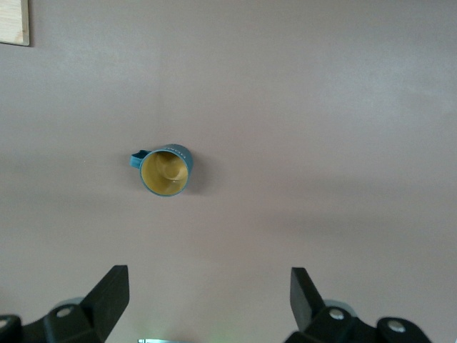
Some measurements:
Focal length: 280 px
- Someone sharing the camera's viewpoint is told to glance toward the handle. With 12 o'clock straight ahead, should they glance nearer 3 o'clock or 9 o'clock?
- 9 o'clock
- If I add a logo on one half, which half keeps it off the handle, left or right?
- right
